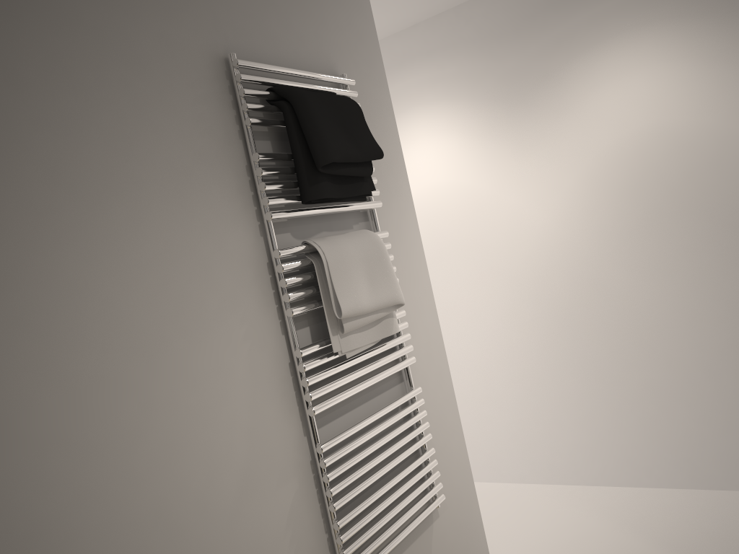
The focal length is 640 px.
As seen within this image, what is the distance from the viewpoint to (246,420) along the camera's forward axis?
1361mm

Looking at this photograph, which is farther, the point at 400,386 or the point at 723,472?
the point at 723,472

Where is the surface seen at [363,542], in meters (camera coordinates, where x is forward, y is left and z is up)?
(1.53, 0.01, -0.69)

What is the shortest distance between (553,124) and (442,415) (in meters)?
1.71

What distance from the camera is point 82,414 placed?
1075 mm

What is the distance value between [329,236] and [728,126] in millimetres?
1995

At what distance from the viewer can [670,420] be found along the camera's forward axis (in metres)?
2.97

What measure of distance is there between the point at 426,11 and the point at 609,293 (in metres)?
1.69

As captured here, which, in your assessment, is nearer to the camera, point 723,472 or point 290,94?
point 290,94

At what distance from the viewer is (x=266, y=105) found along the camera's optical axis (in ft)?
5.00

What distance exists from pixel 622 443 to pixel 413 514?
1.79 m

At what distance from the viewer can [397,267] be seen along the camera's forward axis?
194 cm

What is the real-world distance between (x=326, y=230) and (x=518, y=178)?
179 centimetres

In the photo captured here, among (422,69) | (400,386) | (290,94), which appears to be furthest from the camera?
(422,69)

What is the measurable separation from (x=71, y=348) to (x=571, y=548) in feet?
7.68

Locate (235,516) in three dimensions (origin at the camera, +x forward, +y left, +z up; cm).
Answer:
(130, 27, -53)

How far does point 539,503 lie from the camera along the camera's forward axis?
3.15 m

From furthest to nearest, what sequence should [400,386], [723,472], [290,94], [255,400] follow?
[723,472]
[400,386]
[290,94]
[255,400]

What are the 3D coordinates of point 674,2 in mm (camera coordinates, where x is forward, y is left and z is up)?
(2747, -1309, 1089)

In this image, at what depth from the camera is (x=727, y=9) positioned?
2.64m

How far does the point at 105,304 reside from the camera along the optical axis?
1.14 metres

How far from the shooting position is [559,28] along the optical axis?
9.93 feet
